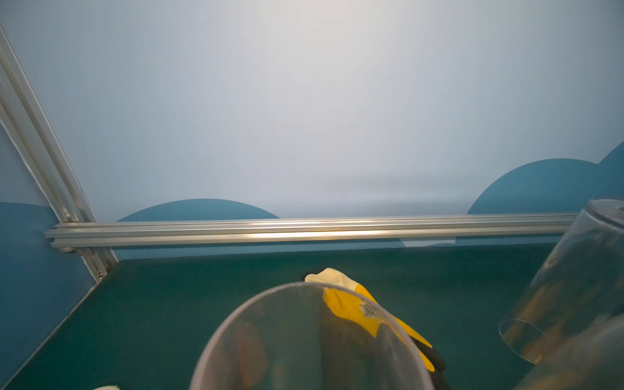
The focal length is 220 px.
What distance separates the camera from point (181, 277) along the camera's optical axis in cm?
40.5

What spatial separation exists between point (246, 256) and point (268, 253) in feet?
0.146

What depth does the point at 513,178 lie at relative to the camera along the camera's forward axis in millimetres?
439

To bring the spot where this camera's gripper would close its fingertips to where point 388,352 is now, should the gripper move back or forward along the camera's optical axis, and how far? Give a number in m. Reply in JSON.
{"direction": "back", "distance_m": 0.024}

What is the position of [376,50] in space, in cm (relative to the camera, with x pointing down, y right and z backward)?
(-22.5, 10.0, -31.6)

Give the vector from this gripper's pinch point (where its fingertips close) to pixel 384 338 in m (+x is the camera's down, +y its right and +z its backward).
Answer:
(-0.015, 0.025, 0.025)

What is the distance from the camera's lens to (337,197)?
0.424 m

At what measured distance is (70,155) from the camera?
350mm

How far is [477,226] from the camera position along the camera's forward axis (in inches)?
17.27

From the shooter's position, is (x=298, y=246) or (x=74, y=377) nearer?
(x=74, y=377)

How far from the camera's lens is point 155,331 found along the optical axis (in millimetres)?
319

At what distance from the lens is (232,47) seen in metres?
0.300

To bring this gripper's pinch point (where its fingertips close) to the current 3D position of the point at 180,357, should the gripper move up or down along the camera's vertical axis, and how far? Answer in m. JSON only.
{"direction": "down", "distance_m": 0.121}

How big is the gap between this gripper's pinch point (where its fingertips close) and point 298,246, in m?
0.370

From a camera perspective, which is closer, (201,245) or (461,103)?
(461,103)

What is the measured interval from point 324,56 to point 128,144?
0.328 m

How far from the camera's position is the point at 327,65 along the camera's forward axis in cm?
32.0

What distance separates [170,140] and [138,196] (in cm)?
12.0

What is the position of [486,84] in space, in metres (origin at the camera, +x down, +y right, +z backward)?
(-0.198, 0.286, -0.352)

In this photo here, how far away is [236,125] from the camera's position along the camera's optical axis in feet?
1.142

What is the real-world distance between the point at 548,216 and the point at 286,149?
56.3 centimetres

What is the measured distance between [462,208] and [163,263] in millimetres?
624

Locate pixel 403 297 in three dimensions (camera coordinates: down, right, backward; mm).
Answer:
(129, 166, -378)

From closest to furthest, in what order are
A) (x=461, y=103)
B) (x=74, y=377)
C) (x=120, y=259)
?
(x=74, y=377)
(x=461, y=103)
(x=120, y=259)

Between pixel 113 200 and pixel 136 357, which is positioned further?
pixel 113 200

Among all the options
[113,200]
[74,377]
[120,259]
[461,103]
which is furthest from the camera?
[120,259]

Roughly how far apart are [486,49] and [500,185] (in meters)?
0.243
